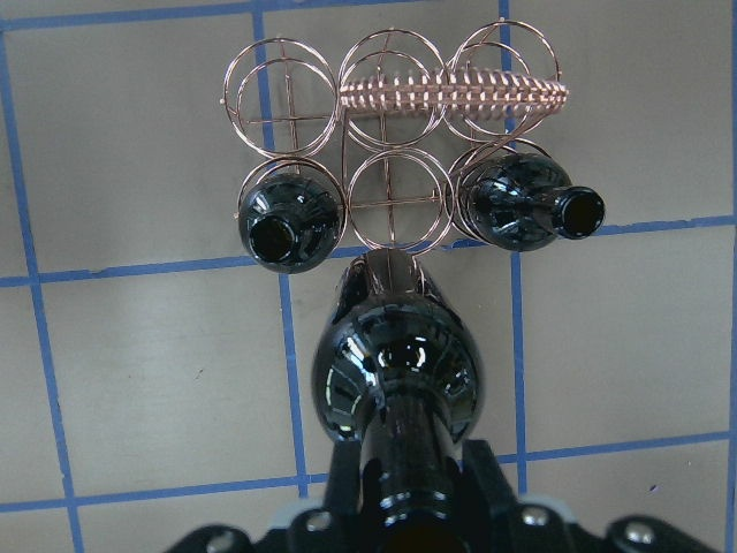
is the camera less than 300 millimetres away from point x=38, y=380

nope

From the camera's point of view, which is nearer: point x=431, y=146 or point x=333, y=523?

point x=333, y=523

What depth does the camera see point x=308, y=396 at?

562 millimetres

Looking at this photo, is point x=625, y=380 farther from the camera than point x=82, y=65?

yep

